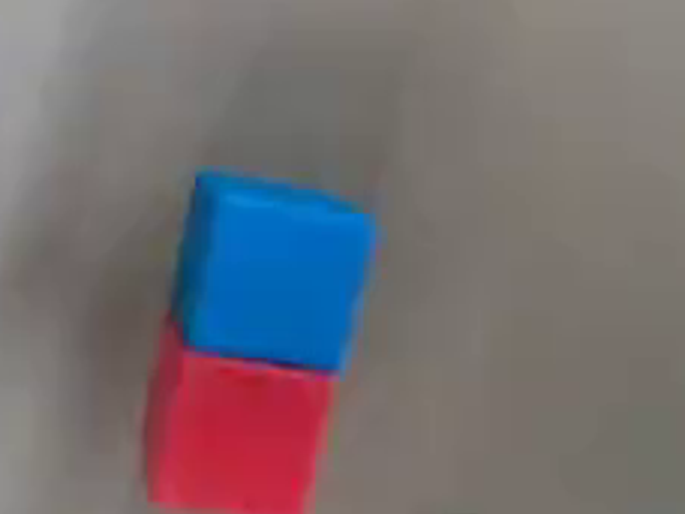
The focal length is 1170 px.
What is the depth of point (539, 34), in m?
0.286
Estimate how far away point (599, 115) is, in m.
0.291
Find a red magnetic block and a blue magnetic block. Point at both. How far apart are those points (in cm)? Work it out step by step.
Red magnetic block: pixel (232, 443), depth ≈ 24.8 cm
Blue magnetic block: pixel (271, 269), depth ≈ 24.9 cm
Difference in the image plane ≈ 3.8 cm
Depth difference = 24.9 - 24.8 = 0.1 cm
Total distance = √(difference in the image plane² + depth difference²) = √(3.8² + 0.1²) = 3.8 cm
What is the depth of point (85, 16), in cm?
26.9
